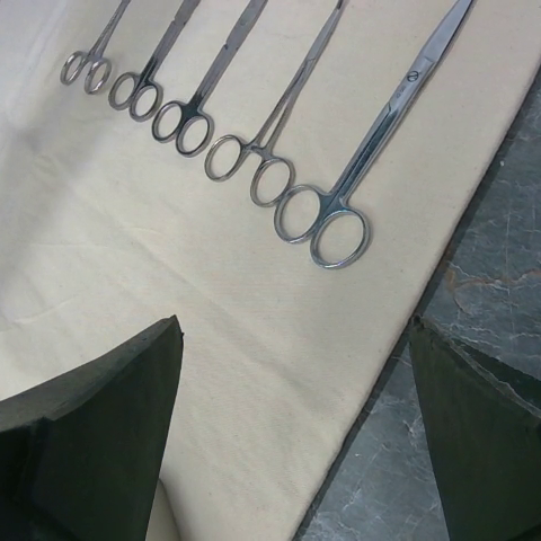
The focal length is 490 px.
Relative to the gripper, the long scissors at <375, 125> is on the right.
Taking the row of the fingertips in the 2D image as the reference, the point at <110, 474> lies below it.
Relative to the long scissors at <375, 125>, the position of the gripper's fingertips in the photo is lower.
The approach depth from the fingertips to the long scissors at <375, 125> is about 0.126 meters.
